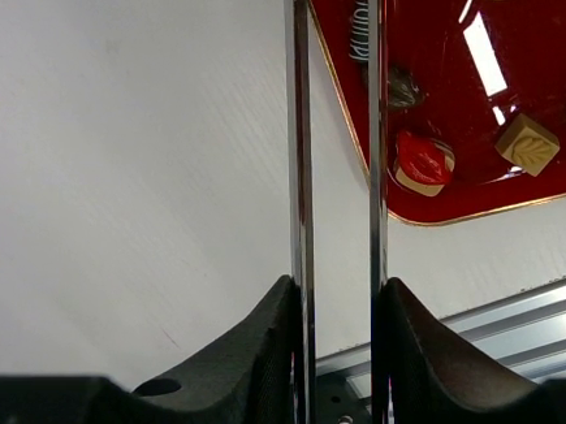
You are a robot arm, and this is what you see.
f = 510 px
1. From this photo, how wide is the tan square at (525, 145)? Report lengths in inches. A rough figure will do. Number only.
1
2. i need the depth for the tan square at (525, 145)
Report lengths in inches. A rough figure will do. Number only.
9
